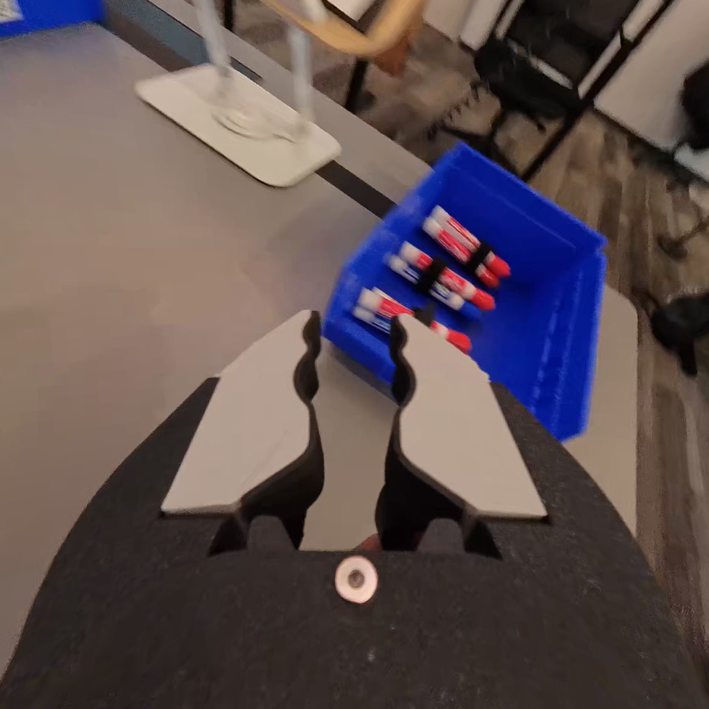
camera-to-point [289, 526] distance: 249 mm
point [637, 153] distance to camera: 3106 mm
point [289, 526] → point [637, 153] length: 4406 mm
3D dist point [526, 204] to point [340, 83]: 2255 mm
